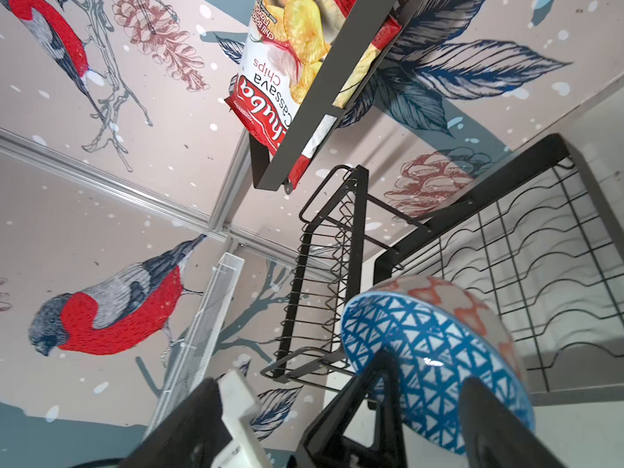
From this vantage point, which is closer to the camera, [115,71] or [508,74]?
[508,74]

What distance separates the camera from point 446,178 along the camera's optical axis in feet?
2.014

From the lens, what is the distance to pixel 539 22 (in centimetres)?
37.3

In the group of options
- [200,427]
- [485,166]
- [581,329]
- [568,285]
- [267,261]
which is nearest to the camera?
[200,427]

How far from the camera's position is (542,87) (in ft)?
1.412

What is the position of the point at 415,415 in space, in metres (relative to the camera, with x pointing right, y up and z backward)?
(0.081, -0.131, -0.232)

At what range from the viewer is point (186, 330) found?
2.600ft

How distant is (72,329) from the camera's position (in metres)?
0.706

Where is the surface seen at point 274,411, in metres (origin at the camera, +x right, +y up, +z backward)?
(-0.090, -0.424, -0.800)

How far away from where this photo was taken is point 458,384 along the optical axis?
21.0cm

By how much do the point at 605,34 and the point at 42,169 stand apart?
1.141 m

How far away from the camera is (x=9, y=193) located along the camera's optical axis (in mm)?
751

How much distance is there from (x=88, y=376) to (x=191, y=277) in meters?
0.272

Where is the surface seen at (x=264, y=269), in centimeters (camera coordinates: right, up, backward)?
(-13.8, -10.1, -94.1)

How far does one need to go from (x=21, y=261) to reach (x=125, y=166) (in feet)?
0.911

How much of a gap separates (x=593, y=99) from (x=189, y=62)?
663 millimetres

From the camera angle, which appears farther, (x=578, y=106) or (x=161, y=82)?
(x=161, y=82)

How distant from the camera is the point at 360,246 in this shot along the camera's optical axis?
0.374m

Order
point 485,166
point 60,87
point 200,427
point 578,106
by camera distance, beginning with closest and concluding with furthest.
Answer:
point 200,427 → point 578,106 → point 485,166 → point 60,87

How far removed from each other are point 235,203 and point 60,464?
0.585 meters

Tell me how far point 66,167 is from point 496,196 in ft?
3.170

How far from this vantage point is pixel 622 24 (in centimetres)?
34.7
